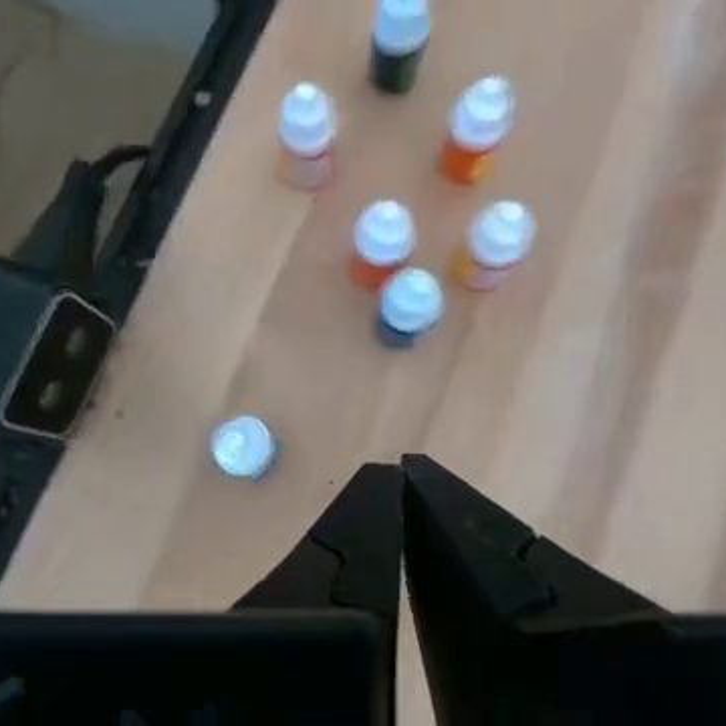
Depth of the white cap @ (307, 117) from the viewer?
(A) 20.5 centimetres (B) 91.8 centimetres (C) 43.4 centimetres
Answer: A
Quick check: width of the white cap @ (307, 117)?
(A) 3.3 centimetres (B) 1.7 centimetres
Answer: B
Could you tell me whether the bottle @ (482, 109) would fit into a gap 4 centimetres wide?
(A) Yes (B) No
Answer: A
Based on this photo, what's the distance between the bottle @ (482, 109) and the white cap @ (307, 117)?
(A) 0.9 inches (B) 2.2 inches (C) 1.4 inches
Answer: B
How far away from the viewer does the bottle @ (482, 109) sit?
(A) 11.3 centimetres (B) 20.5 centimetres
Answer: B
